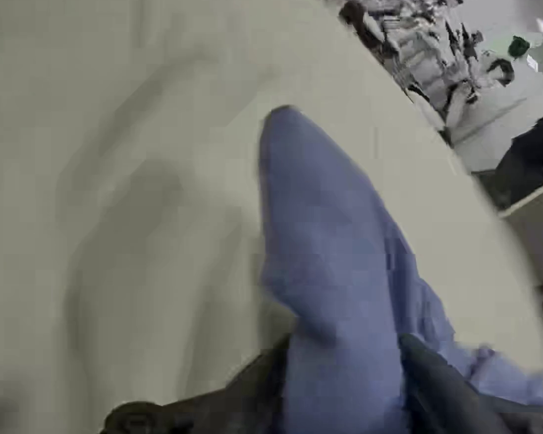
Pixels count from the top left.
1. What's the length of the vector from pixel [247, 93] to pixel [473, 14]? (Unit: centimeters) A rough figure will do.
about 621 centimeters
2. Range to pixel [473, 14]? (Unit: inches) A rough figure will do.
about 135 inches
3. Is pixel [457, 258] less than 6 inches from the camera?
no
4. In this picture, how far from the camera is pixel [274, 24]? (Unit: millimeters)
about 388 millimeters
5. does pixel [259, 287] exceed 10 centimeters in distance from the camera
yes
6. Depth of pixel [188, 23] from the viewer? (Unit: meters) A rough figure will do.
about 0.24 meters
